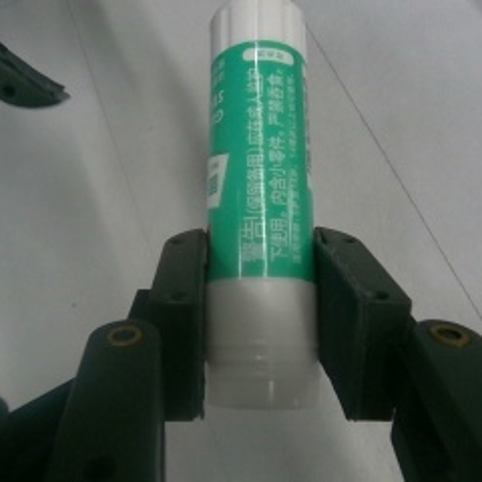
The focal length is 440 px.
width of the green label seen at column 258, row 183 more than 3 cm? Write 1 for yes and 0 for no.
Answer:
0
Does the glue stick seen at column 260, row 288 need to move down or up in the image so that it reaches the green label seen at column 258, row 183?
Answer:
up
